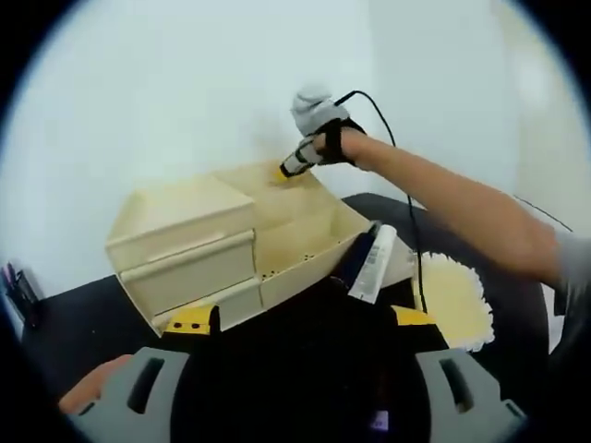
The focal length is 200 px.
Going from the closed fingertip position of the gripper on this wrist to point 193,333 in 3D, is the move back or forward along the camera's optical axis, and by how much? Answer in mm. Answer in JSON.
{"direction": "back", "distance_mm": 51}

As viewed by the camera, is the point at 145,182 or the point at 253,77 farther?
the point at 253,77

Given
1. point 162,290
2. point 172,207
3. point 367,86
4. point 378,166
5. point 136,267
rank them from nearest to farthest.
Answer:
point 136,267 → point 162,290 → point 172,207 → point 378,166 → point 367,86

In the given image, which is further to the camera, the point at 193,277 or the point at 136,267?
the point at 193,277

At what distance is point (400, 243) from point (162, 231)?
1.001ft

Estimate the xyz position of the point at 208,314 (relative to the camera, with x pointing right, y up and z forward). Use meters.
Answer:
(-0.051, -0.051, 0.091)

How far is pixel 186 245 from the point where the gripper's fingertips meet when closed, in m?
0.09

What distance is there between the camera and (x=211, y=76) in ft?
0.84

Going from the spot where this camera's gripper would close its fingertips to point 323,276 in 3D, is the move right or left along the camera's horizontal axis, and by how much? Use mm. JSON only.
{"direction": "right", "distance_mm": 38}

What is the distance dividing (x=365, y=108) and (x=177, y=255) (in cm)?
67.2

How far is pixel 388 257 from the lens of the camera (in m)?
0.25

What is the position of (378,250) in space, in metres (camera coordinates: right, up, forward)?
(0.110, -0.040, 0.259)

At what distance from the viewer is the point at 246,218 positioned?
16.4 cm

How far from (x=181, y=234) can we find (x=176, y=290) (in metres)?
0.05

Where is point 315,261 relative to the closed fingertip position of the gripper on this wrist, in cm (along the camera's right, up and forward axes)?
(2.3, -0.1, 13.0)

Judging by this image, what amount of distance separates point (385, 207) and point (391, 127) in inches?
11.08

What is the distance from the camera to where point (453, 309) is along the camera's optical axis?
7.26 inches

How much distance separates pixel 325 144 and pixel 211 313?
27.1cm

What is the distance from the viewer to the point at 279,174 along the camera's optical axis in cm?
40.6

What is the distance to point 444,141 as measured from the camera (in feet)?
1.45

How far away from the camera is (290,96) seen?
0.38 metres

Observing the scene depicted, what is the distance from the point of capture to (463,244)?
0.36 meters

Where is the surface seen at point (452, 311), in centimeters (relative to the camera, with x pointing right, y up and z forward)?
(20.4, -11.9, 18.3)

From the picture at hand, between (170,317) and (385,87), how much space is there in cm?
79.0

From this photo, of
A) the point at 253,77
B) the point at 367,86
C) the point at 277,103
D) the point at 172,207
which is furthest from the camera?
the point at 367,86

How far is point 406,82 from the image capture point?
0.45m

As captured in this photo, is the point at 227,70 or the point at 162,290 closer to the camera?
the point at 162,290
